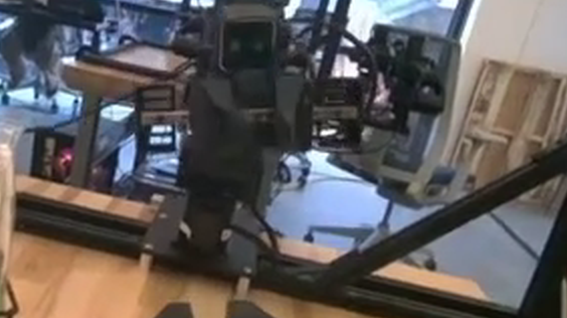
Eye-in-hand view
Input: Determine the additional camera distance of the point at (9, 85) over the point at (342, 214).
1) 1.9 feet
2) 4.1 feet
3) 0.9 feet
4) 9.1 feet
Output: 1
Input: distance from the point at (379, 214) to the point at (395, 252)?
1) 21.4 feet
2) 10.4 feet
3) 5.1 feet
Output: 2
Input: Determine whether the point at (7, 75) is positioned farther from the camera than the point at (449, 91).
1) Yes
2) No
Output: 1
